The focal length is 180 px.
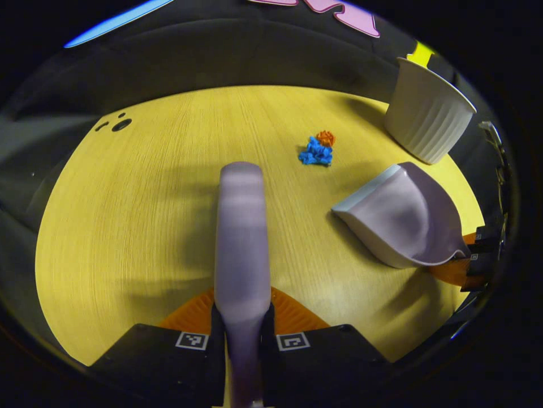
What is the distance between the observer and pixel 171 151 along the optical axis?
0.24m

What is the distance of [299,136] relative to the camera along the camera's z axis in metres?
0.28

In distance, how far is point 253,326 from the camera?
87 mm

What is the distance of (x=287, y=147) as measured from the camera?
0.26 m

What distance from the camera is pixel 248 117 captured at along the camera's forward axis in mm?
303

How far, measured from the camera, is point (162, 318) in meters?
0.11

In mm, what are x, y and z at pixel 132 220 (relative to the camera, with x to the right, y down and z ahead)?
(-164, 22, 167)

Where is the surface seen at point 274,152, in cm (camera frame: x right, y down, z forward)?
(0.6, -8.5, 25.2)

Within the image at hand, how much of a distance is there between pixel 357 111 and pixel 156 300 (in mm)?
583

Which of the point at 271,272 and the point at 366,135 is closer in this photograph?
the point at 271,272

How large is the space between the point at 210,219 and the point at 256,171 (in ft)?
0.26

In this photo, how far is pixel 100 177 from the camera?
19.4 cm

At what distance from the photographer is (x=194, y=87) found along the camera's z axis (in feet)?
1.19

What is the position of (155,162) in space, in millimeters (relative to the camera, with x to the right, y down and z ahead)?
(-167, -71, 220)

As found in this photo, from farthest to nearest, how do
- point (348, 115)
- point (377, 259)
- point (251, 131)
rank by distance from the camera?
point (348, 115) → point (251, 131) → point (377, 259)

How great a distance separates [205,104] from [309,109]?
231mm

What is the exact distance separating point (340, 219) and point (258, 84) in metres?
0.47

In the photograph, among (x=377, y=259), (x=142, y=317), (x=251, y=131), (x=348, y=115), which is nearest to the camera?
(x=142, y=317)

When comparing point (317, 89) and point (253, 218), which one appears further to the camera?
point (317, 89)

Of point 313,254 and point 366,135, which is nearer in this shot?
point 313,254

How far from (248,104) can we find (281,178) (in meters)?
0.24

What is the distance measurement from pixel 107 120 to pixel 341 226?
0.62 metres

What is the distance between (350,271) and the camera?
0.550 ft
